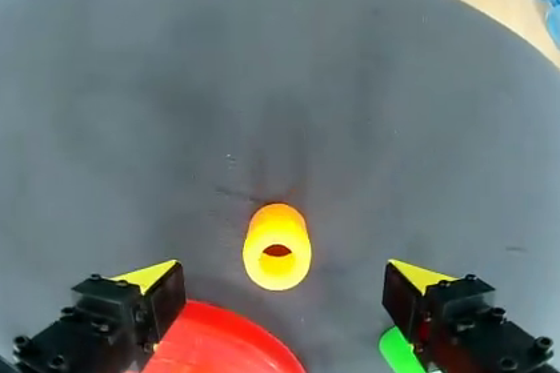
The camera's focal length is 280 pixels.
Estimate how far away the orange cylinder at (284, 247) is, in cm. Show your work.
Actual span: about 2.6 cm
Opposite edges: (244, 247), (310, 247)
Span in pixels = 310 - 244 = 66 px
Depth = focal length * actual span / span in pixels = 280 * 2.6 / 66 = 11.0 cm
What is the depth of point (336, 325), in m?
0.16
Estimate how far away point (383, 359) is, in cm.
15.9
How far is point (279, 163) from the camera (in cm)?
15.7
